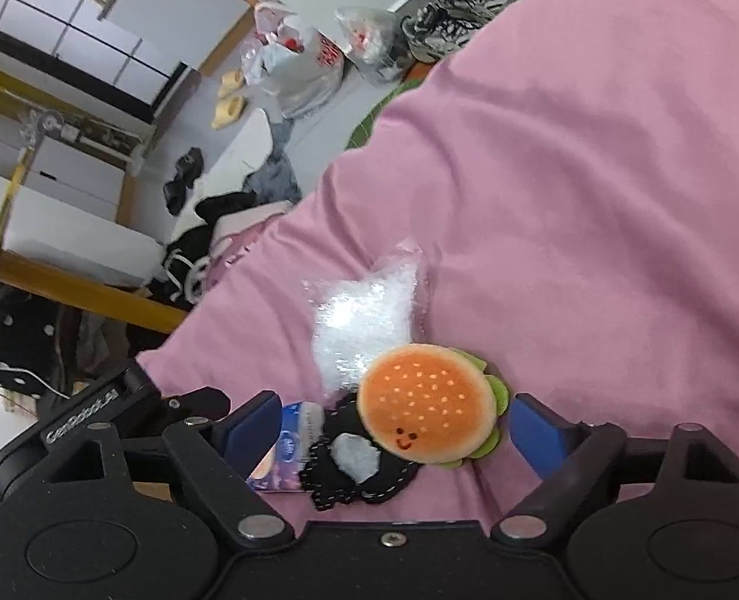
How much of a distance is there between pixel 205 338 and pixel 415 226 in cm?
22.1

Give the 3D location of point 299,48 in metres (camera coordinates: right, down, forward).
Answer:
(-0.194, -0.669, 1.045)

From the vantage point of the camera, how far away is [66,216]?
1418 mm

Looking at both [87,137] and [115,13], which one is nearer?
[115,13]

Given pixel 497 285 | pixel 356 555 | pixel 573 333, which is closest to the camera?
pixel 356 555

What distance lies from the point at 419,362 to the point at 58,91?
3218 millimetres

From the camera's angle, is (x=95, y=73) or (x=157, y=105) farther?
(x=157, y=105)

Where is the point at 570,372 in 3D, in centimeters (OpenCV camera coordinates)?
(7.7, 2.8, 15.8)

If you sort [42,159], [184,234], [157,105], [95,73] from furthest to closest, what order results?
[157,105]
[95,73]
[42,159]
[184,234]

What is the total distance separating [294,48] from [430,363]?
3.710 ft

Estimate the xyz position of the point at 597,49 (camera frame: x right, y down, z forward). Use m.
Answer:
(0.110, -0.123, 0.173)

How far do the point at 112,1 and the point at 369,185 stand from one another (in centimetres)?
230.7

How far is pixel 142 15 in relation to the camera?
1.699 meters

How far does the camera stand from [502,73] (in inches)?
8.24

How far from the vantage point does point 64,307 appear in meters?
1.198

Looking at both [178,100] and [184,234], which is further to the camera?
[178,100]

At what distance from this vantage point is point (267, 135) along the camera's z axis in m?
1.365

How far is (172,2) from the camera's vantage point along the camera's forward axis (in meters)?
1.700

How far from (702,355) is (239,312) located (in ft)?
0.993

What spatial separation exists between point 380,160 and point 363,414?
15.8cm

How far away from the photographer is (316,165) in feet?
3.765

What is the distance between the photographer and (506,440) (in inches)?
6.74

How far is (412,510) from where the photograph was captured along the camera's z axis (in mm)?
192
